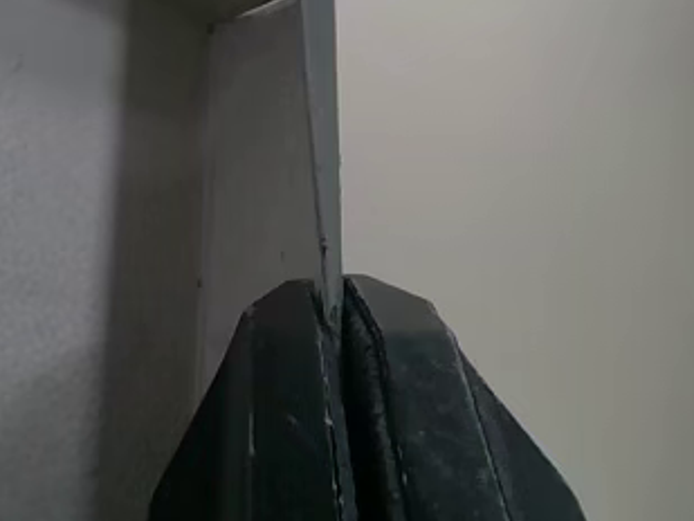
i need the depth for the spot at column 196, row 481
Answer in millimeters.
65mm
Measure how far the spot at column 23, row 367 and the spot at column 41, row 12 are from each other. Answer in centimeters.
4.9cm
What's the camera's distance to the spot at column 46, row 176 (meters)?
0.107m
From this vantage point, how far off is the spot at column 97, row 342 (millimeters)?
103mm
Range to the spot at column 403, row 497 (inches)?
2.4in
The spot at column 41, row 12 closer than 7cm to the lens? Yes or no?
no
